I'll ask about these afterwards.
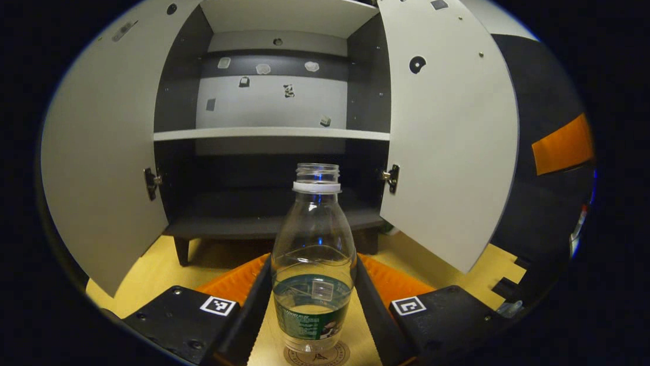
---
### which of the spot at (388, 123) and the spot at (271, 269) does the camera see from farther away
The spot at (388, 123)

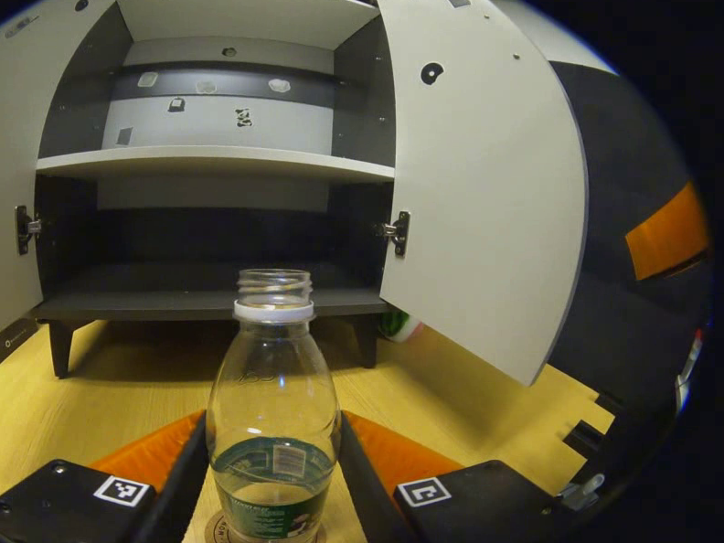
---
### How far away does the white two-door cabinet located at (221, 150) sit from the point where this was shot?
0.254 m

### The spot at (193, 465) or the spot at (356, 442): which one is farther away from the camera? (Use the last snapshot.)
The spot at (356, 442)

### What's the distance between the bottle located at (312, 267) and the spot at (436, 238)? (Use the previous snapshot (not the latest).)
0.243 m

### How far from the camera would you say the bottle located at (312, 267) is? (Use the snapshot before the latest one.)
0.105 m

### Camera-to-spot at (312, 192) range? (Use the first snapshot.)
0.118 m

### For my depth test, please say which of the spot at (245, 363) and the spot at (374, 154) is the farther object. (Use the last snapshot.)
The spot at (374, 154)

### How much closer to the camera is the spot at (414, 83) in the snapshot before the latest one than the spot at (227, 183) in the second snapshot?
0.219 m

